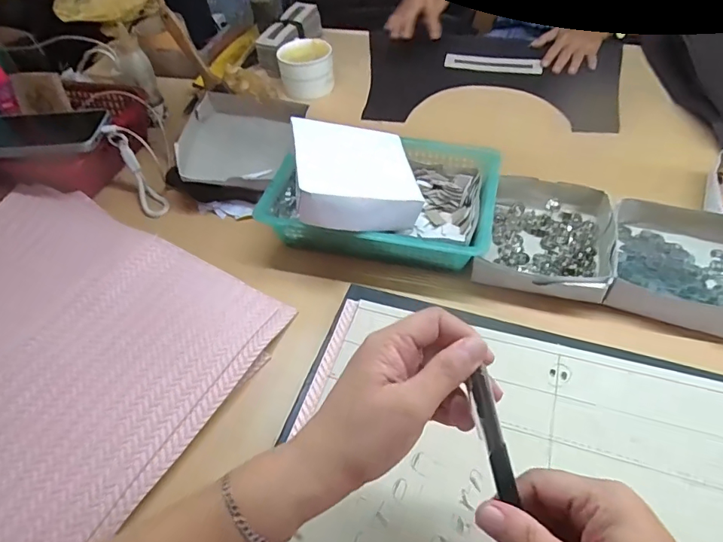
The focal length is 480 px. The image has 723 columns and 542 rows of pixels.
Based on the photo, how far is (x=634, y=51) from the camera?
2.568ft

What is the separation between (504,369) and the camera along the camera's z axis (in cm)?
40.5

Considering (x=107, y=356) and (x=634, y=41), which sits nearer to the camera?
(x=107, y=356)

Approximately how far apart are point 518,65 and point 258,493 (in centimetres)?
77.6

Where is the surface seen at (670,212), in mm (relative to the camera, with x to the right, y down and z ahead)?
(340, -64, 525)

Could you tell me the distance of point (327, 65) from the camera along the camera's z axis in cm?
75.4

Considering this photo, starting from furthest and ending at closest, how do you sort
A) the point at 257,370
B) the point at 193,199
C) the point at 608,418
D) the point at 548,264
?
the point at 193,199 → the point at 548,264 → the point at 257,370 → the point at 608,418

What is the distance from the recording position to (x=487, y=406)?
27.3 cm

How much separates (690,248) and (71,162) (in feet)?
2.296

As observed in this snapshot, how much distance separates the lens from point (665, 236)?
527 millimetres

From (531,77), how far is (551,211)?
1.086 ft

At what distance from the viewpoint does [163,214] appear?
1.957 ft

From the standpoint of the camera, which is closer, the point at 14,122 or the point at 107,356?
the point at 107,356

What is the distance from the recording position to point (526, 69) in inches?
30.78

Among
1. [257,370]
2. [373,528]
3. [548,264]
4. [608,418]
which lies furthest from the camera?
[548,264]

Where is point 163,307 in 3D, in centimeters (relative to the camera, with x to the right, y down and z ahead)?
(-20.1, 3.7, 48.6)

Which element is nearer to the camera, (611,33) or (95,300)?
(95,300)

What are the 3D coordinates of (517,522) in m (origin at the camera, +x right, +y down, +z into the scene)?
(0.081, 0.131, 0.249)

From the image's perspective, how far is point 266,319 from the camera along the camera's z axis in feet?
1.579

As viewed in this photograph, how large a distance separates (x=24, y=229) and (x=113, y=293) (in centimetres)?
17.0

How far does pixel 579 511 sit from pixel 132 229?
1.700 ft

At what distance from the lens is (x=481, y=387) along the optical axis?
274mm

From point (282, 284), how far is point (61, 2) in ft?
5.562
